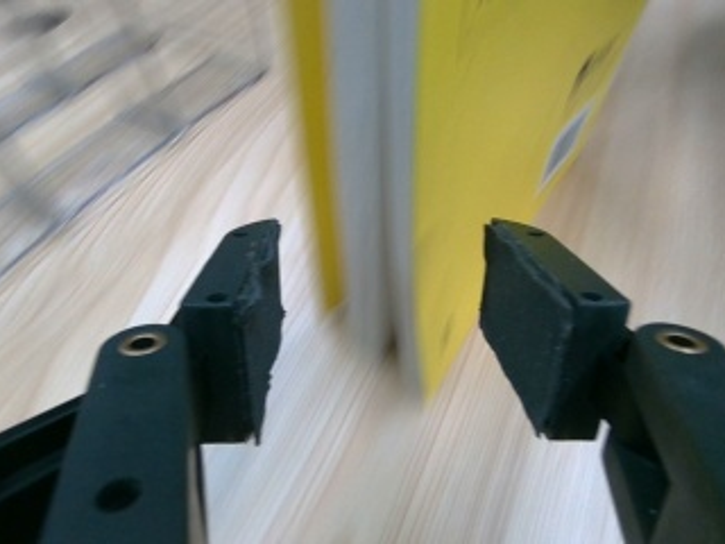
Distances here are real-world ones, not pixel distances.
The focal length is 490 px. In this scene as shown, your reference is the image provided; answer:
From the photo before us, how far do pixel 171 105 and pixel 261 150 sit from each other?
0.080 meters

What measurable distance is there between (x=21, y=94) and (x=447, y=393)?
33.4cm

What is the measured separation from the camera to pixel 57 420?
0.067 meters

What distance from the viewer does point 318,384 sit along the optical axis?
177mm

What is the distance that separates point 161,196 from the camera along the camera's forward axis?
245 mm

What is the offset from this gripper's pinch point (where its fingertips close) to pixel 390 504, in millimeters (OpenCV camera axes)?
(1, 70, 40)

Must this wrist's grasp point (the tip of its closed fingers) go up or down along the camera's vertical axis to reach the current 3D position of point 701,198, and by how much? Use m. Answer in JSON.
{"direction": "up", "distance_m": 0.035}

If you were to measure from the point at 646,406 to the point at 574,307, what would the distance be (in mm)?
16

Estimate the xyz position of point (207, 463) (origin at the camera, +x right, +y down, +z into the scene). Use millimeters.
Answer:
(-52, 64, 161)

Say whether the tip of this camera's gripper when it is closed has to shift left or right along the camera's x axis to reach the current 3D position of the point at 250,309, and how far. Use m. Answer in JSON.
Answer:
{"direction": "left", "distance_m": 0.026}

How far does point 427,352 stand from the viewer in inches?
6.12

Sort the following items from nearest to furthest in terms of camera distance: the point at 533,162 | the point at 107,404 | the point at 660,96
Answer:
1. the point at 107,404
2. the point at 533,162
3. the point at 660,96

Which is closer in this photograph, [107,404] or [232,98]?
[107,404]

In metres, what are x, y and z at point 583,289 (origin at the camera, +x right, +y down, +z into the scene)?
(0.033, 0.003, 0.075)

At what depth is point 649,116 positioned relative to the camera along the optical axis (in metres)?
0.259

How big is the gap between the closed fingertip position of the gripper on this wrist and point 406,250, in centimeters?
1.4

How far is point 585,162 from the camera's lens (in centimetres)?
24.0

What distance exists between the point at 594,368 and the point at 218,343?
58 millimetres

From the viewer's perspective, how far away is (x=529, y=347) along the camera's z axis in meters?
0.084

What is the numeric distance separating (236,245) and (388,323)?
79 mm

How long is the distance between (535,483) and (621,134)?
18.5 centimetres

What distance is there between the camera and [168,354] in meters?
0.072

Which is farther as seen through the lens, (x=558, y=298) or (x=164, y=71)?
(x=164, y=71)

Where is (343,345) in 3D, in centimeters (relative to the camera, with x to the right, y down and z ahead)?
(-0.7, 2.8, 18.6)

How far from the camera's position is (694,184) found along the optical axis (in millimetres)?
226

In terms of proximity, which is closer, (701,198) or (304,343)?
(304,343)

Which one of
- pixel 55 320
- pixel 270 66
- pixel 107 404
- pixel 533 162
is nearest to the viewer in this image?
pixel 107 404
